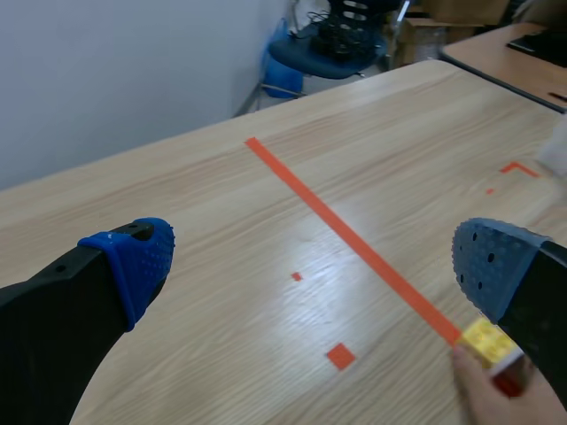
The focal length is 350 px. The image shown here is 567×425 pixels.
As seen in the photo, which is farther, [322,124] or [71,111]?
[71,111]

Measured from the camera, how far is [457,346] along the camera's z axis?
0.312 m

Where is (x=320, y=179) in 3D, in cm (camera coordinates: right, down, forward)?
(4.5, -5.4, 46.6)

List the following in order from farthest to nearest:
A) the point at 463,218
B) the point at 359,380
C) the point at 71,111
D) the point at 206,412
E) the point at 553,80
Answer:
the point at 71,111 > the point at 553,80 > the point at 463,218 > the point at 359,380 > the point at 206,412

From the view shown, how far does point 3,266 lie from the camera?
13.66 inches

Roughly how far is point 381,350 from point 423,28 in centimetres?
208.3

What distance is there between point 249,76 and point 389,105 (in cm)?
124.5

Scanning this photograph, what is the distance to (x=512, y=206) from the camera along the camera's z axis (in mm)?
452

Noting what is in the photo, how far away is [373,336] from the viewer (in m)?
0.320

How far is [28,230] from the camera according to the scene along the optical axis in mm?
379

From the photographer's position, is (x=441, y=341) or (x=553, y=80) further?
(x=553, y=80)

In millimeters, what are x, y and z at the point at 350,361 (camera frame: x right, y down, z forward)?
(56, 124, 303)

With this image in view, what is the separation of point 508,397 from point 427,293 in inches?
4.34

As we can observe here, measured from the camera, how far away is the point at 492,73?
0.725m

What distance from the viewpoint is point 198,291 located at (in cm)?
34.1

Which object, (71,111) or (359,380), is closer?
(359,380)

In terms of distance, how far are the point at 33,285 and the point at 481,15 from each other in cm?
242.4

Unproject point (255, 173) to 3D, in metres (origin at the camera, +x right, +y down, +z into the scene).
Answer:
(-0.041, -0.062, 0.467)

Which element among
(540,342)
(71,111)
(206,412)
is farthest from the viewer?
(71,111)

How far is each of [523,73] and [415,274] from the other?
64.1 centimetres

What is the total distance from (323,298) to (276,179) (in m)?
0.183

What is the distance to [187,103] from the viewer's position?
1308 millimetres

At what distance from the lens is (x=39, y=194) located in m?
0.416
